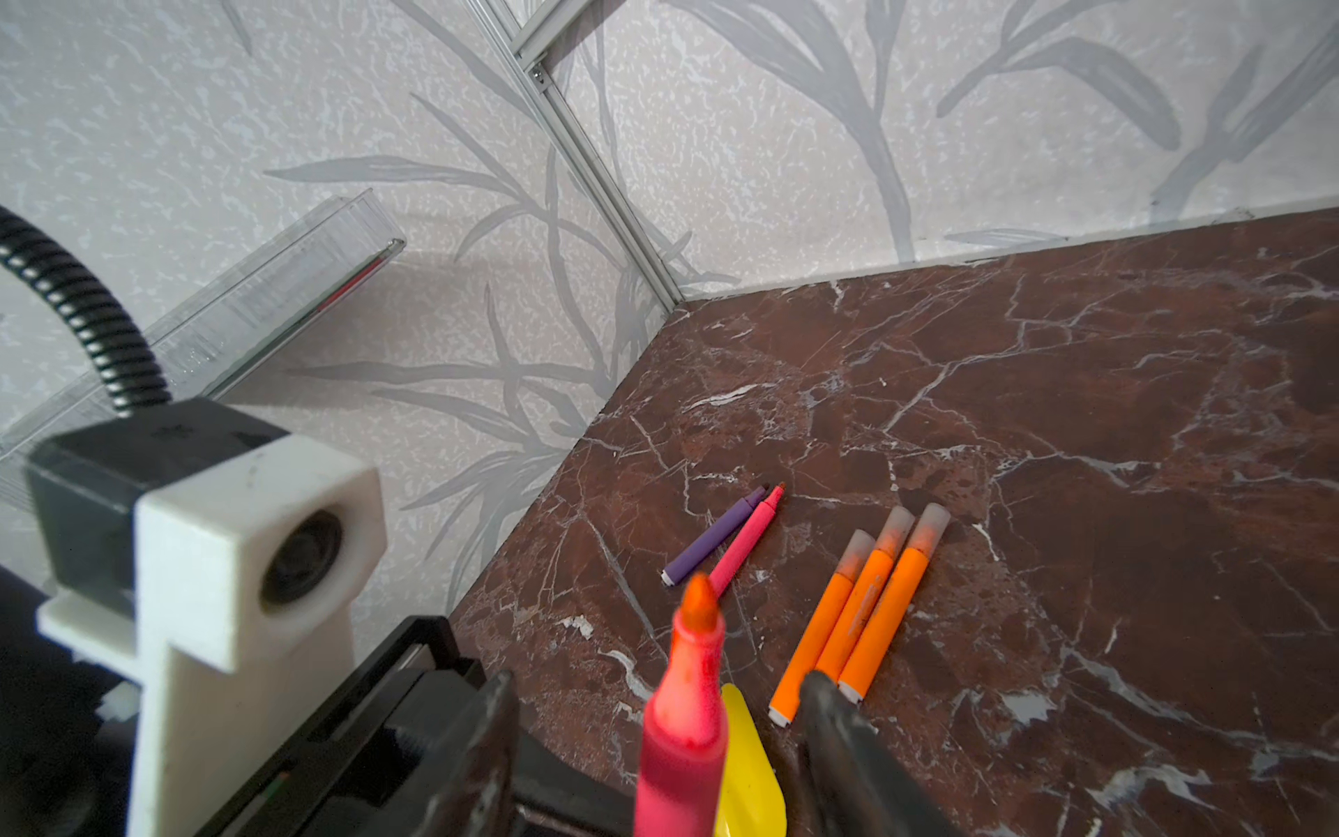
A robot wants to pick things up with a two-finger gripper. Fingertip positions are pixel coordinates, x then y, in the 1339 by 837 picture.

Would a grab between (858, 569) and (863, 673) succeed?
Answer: No

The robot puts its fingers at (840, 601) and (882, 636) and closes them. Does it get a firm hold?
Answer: No

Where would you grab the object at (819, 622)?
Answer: [[830, 566], [930, 611]]

